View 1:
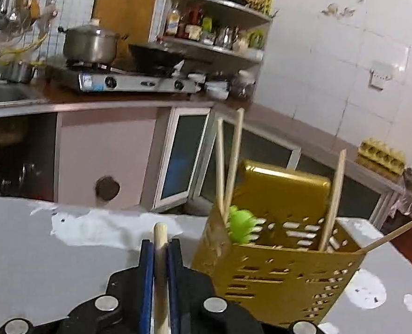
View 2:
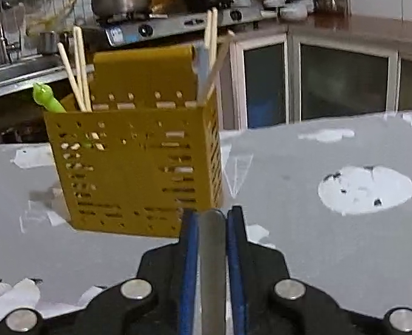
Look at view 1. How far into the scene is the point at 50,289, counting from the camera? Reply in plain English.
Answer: Roughly 244 millimeters.
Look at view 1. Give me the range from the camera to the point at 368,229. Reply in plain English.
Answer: It's 594 millimeters away.
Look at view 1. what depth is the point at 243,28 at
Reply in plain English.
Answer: It's about 1919 millimeters away.
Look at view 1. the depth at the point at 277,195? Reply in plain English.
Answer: It's roughly 286 millimeters from the lens.
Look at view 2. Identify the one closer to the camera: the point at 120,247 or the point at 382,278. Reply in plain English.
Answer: The nearer one is the point at 382,278.
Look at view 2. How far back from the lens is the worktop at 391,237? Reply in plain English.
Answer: It's about 312 millimeters away.
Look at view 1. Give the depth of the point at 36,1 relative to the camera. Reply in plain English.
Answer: Maybe 1024 millimeters.
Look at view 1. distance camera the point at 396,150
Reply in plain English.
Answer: That's 1523 millimeters.
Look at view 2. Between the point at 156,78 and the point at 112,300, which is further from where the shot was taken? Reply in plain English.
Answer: The point at 156,78 is more distant.
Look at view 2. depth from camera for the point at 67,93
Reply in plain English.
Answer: Roughly 1203 millimeters from the viewpoint.
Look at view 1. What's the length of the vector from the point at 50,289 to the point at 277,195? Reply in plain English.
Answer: It comes to 253 millimeters.
